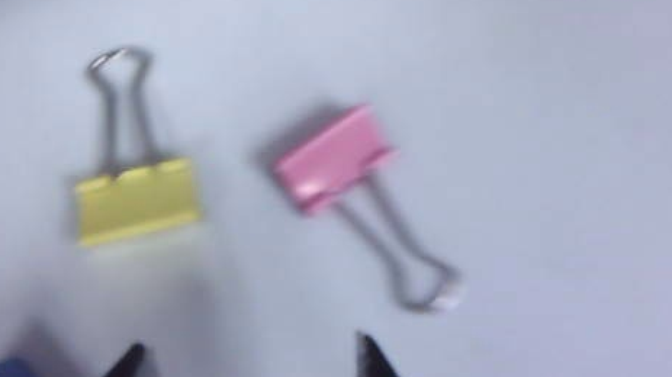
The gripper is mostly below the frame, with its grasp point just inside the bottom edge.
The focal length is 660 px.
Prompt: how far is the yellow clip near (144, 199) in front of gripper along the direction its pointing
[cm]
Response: Close to 5.0 cm.

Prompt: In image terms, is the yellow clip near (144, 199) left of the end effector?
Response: yes

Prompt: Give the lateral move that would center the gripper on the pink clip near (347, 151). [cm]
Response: 1.5 cm right, roughly.

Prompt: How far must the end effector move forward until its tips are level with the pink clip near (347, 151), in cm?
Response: The pink clip near (347, 151): 6.1 cm.

